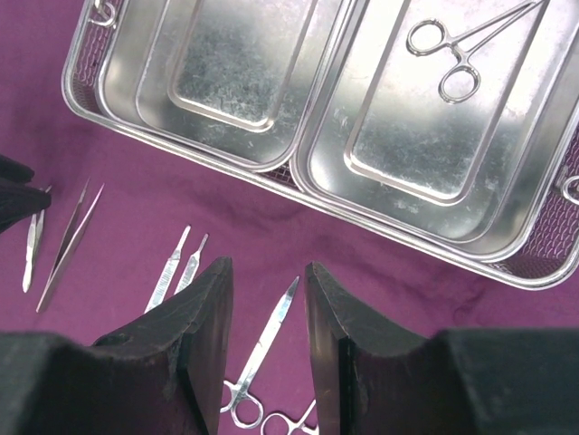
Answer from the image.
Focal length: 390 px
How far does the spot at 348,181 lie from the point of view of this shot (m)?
0.305 m
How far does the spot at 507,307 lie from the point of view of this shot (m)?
0.292 m
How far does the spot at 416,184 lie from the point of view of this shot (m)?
0.298 m
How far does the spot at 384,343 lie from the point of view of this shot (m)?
0.073 m
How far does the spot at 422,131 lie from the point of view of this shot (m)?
0.296 m
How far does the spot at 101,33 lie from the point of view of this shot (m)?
0.273 m
